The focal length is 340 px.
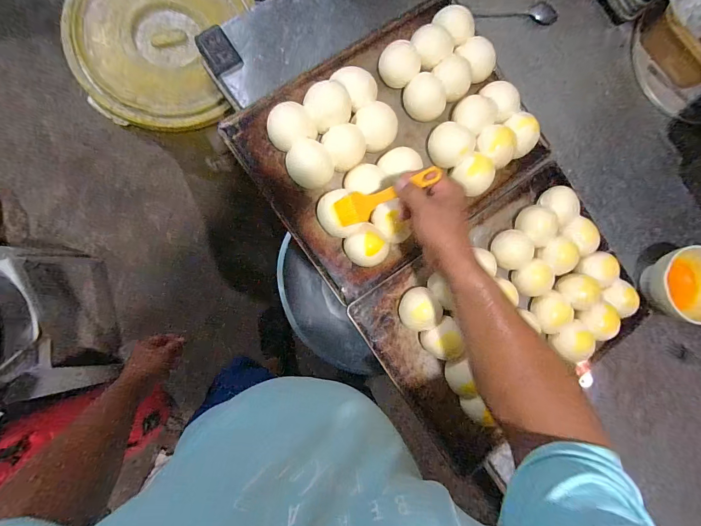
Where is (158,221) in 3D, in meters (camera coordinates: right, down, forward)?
(-0.751, -0.163, 1.329)

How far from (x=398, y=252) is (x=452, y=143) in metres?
0.187

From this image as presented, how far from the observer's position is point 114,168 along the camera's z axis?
1323mm

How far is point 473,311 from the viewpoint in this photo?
15.25 inches

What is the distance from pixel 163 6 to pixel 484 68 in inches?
30.93

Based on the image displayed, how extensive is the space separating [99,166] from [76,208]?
185mm

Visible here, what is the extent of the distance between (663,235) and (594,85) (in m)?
0.308

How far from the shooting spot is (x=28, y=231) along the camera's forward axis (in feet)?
4.031

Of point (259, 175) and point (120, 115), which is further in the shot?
point (120, 115)

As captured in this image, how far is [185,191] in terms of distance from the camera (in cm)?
134.1

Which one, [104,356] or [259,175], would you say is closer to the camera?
[259,175]

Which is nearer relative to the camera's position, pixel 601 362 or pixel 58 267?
pixel 601 362

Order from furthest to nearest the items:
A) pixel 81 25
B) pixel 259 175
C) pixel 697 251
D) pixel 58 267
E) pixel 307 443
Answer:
pixel 58 267 → pixel 81 25 → pixel 697 251 → pixel 259 175 → pixel 307 443

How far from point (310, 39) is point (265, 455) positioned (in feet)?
1.883

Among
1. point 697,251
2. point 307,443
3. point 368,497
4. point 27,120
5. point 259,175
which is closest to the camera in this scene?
point 368,497

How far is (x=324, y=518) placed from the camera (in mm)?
225

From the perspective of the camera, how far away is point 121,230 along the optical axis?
4.185 feet

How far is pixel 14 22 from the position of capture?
1361mm

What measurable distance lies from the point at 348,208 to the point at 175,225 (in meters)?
1.138

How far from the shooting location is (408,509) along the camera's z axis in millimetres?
237

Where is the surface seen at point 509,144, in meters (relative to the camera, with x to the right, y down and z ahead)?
(0.250, -0.187, 0.535)

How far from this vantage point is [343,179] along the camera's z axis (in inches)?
20.51

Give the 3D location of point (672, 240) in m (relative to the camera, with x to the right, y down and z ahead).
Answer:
(0.611, -0.042, 0.644)
